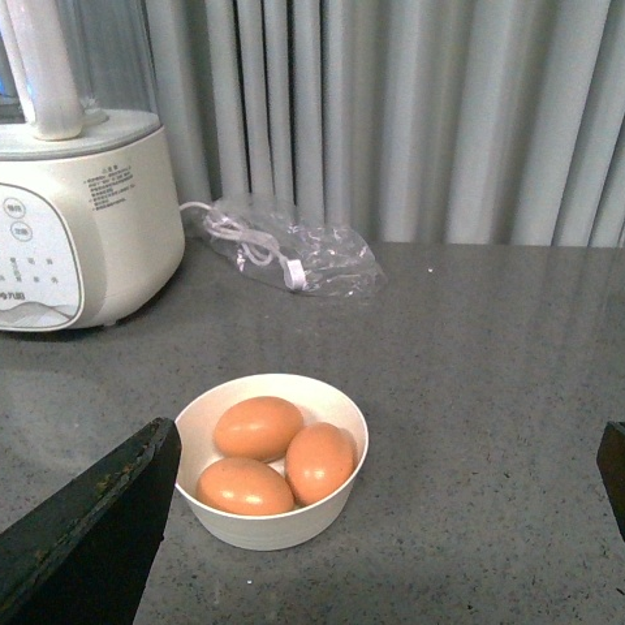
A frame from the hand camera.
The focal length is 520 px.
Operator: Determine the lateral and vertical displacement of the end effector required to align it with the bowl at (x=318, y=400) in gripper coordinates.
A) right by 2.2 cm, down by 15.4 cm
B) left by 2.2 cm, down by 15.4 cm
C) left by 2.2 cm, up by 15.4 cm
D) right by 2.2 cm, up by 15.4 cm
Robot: B
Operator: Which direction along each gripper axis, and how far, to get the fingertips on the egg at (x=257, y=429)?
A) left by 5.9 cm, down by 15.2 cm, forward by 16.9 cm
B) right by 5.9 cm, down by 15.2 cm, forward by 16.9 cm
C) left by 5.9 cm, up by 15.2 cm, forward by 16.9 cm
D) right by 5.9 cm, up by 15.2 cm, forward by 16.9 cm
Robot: A
